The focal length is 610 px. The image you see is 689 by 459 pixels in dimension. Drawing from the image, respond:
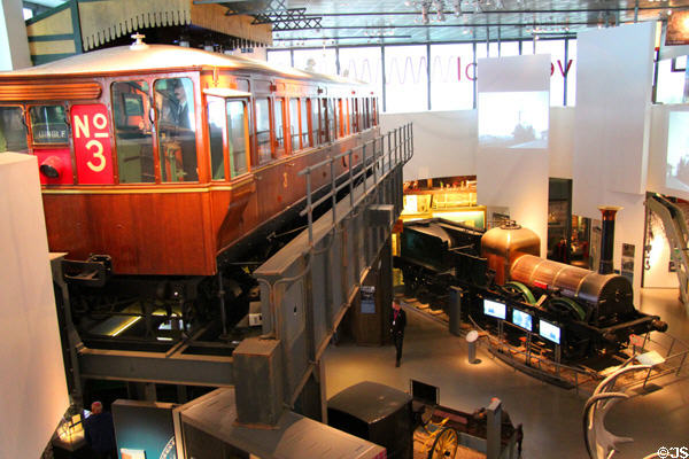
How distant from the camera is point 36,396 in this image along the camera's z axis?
14.9ft

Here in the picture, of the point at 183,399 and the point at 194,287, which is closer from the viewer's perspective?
the point at 194,287

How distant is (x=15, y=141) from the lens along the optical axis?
6953mm

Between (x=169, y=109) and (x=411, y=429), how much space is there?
6612 mm

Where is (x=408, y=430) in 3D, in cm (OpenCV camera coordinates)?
(104, 329, 998)

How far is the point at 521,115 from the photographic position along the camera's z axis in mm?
20625

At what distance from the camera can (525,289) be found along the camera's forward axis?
1559cm

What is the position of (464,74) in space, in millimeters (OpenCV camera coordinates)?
(4986, -6465, 25359)

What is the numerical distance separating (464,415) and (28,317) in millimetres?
8434

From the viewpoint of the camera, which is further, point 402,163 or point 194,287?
point 402,163

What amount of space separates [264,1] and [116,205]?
23.2ft

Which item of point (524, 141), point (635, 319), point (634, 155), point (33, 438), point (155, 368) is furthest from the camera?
point (524, 141)

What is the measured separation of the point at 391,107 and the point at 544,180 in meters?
7.70

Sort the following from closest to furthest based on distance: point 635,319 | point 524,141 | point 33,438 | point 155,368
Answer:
point 33,438
point 155,368
point 635,319
point 524,141

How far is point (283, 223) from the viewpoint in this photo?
9.41 m

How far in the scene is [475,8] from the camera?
56.0 feet

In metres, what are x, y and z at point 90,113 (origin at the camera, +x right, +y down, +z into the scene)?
(-2.77, -1.27, 6.64)

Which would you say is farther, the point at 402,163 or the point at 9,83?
the point at 402,163

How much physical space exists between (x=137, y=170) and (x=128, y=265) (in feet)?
3.50

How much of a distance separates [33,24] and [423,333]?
12.2 m

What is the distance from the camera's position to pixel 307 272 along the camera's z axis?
638 cm

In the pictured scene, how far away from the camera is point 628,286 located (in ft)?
47.2

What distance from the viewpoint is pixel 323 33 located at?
70.7 ft
